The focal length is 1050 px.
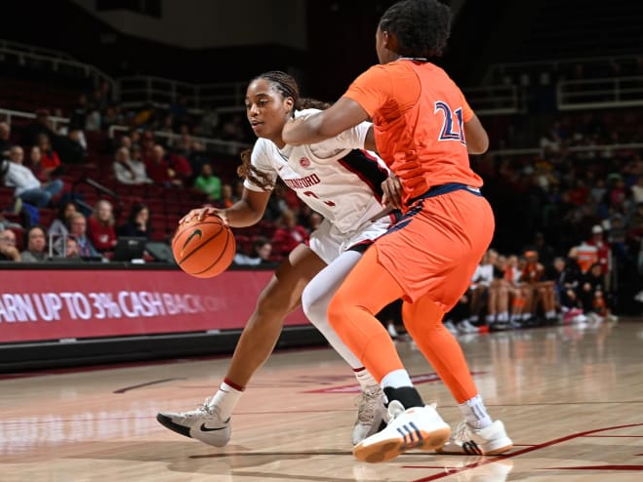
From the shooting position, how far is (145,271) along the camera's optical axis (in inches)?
419

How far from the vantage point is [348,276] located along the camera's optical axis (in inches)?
153

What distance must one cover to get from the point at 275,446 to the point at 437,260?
57.3 inches

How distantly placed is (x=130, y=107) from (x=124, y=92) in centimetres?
50

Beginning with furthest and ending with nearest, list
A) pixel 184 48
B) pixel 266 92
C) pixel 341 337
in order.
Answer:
pixel 184 48
pixel 266 92
pixel 341 337

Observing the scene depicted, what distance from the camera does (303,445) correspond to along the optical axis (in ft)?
15.8

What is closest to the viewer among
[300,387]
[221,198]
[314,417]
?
[314,417]

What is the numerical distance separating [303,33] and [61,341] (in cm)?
1848

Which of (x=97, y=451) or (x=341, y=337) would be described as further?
(x=97, y=451)

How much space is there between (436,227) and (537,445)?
1.25m

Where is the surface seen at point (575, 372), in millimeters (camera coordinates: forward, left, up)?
(8352, -2024, -1047)

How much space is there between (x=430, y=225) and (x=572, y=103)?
924 inches

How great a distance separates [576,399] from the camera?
20.8 ft

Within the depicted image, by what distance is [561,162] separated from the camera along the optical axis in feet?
76.7

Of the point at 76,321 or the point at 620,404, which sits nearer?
the point at 620,404

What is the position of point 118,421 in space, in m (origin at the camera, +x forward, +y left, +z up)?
(6.08, 1.18, -1.05)

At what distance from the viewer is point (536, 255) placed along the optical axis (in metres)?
17.5

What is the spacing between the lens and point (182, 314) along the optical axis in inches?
431

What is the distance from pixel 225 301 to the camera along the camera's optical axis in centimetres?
1159

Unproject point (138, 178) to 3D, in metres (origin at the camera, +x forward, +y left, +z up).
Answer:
(15.13, 2.65, 0.91)

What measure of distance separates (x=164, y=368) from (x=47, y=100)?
10.7 m

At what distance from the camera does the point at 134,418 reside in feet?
20.4
